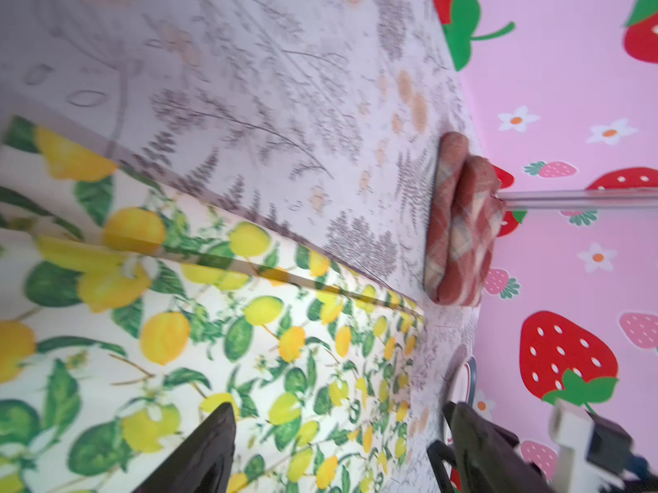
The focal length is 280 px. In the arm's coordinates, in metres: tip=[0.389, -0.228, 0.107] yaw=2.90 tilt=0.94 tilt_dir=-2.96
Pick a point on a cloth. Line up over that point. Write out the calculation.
Cloth: pixel (467, 209)
Going straight down, the gripper lands at: (212, 345)
Error right in the picture ≈ 0.325 m
Error up in the picture ≈ 0.075 m
Picture right, in the arm's axes = (cos(yaw), sin(yaw)) = (cos(2.90), sin(2.90)) = (-0.971, 0.239)
Picture up, in the arm's axes = (-sin(yaw), cos(yaw)) = (-0.239, -0.971)
Move = error right · picture right + error up · picture up = 0.325 · (-0.971, 0.239) + 0.075 · (-0.239, -0.971) = (-0.334, 0.005) m
Goal = tip + move = (0.389, -0.228) + (-0.334, 0.005) = (0.055, -0.223) m
Length of the move = √((-0.334)² + 0.005²) = 0.334 m
Lined up already (within 0.02 m)? 0.334 ≥ 0.02, so no
